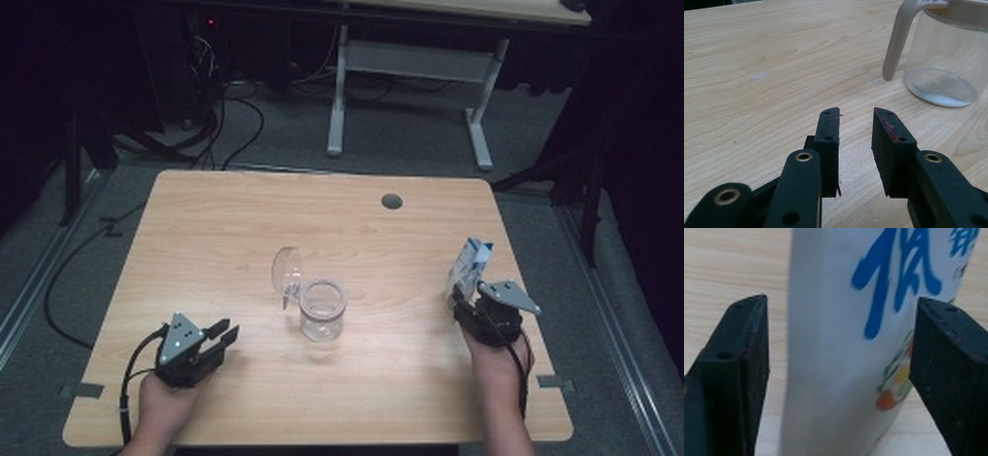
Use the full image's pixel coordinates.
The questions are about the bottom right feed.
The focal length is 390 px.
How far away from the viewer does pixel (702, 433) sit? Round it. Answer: 6 centimetres.
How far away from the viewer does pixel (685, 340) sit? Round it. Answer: 20 centimetres.
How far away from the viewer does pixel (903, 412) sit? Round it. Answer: 19 centimetres.
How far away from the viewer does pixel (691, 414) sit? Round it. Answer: 6 centimetres.
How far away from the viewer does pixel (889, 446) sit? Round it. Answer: 18 centimetres.
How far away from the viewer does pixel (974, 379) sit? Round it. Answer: 8 centimetres.
